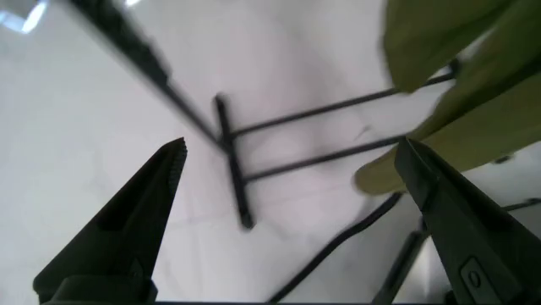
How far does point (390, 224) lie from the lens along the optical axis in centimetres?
74.0

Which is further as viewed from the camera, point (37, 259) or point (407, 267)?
point (37, 259)

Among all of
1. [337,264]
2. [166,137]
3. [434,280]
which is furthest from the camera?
[166,137]

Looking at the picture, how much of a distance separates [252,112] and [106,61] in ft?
1.78

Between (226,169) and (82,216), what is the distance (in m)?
0.45

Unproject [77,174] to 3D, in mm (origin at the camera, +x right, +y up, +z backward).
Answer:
(-589, -64, -844)

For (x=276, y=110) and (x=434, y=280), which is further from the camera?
(x=276, y=110)

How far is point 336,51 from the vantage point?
2.872ft

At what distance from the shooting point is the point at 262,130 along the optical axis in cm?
82.9

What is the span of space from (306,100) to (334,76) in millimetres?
117

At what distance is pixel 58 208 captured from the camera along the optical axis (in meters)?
0.82

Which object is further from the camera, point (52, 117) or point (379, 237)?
point (52, 117)

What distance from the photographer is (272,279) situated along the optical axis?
72.8 cm

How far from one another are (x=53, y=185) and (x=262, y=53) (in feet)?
2.53

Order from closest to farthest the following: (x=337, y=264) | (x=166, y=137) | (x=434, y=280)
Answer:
1. (x=434, y=280)
2. (x=337, y=264)
3. (x=166, y=137)

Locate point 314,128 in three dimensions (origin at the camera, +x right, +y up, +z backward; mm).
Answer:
(136, 76, -820)

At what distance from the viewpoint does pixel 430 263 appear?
19.51 inches

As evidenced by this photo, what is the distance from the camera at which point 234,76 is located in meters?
0.88

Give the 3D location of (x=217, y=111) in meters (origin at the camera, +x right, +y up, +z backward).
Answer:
(-0.150, 0.126, -0.817)

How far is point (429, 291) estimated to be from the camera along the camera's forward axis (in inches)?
19.09

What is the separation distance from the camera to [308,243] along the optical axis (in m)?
0.74

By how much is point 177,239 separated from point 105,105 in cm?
49.5

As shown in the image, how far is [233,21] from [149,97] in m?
0.38
